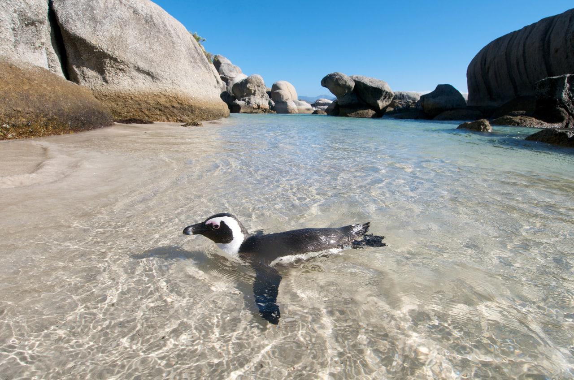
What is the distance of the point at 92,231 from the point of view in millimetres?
2867

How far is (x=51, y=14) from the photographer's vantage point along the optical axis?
374 inches

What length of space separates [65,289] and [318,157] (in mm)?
5617

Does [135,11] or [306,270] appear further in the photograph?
[135,11]

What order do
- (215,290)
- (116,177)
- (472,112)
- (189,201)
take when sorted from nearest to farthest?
(215,290) → (189,201) → (116,177) → (472,112)

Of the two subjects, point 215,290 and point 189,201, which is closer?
point 215,290

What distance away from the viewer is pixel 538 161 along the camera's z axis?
6949 mm

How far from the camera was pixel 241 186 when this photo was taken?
4426mm

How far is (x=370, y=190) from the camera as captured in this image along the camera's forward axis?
14.6 feet

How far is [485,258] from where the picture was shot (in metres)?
2.65

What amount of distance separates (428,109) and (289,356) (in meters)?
28.8

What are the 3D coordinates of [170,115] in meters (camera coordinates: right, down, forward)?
(-4.29, -2.74, 12.36)

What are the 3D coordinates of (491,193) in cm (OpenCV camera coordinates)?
(266, 4, 438)

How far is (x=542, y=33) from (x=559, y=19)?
3.48ft

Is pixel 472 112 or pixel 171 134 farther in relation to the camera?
pixel 472 112

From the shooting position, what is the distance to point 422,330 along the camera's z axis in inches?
71.7

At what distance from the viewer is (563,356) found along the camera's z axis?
5.39ft

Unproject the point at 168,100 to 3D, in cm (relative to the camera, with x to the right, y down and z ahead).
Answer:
(-427, -322, 1212)

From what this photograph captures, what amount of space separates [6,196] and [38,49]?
747 cm

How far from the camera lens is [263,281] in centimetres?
223

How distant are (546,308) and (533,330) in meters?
0.29

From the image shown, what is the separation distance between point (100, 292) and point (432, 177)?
471cm

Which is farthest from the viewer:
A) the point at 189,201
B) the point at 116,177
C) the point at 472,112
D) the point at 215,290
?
the point at 472,112
